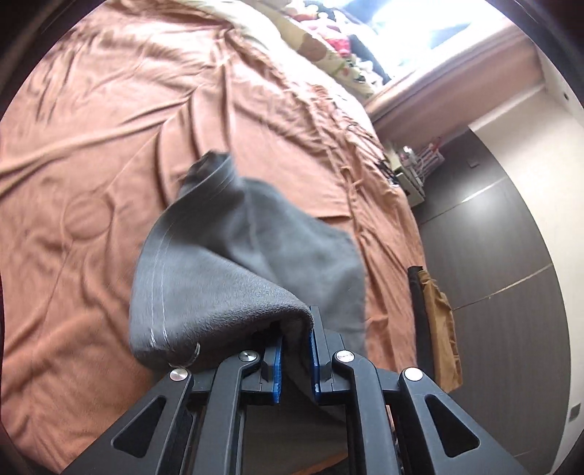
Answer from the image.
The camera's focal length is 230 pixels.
> Which has the larger depth value, the spot at (361, 361) or the spot at (278, 443)?
That would be the spot at (278, 443).
> How much distance separates the camera from the spot at (418, 358)?
442 mm, roughly.
> What is the distance between the camera and the spot at (433, 294)?
It's roughly 530 mm from the lens.
> Now find how far the spot at (153, 210) is from the spot at (278, 443).
Approximately 272 mm.
> Measure how far the spot at (169, 116) and the spot at (123, 295) are from each other.
They're about 280 mm apart.
> Find the depth of the spot at (123, 295).
The spot at (123, 295) sits about 153 mm away.
> Tell me how far into the scene the spot at (153, 210) sits, measured from the camera.
Around 203 mm.
> If I drew a straight line from the spot at (361, 361) to the spot at (433, 294), how long would it be?
Estimated: 587 mm.
